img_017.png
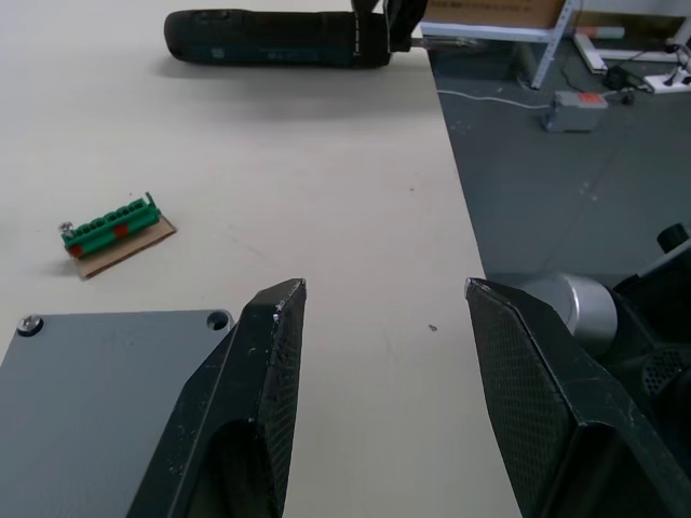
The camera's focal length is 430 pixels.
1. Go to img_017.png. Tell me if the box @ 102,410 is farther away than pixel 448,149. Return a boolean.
false
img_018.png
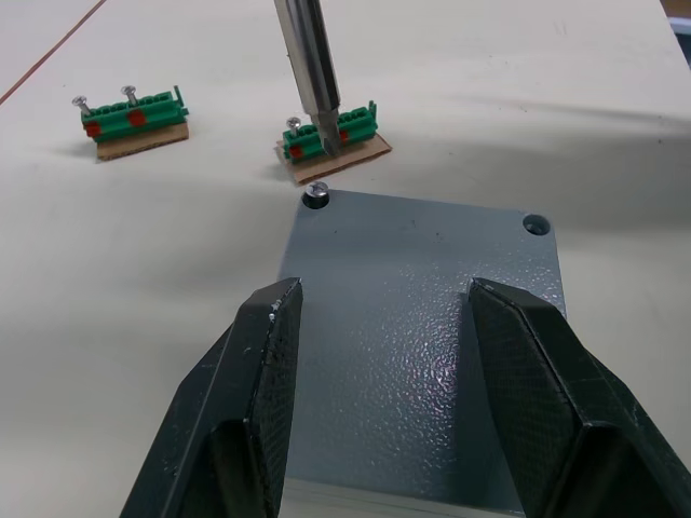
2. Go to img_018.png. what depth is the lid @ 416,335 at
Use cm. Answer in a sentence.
The camera sees the lid @ 416,335 at a depth of 9.3 centimeters.
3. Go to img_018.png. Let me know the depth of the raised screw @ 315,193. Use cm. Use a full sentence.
The distance between the camera and the raised screw @ 315,193 comes out to 11.1 centimeters.
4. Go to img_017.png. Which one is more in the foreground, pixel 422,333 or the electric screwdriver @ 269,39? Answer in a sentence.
Between pixel 422,333 and the electric screwdriver @ 269,39, the one that comes first in depth is pixel 422,333.
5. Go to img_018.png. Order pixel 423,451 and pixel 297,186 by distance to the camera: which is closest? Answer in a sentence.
Checking pixel 423,451 against pixel 297,186, the one with less depth is pixel 423,451.
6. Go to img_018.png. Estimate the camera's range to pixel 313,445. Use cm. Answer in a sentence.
The estimated depth of pixel 313,445 from the camera is 8.0 centimeters.
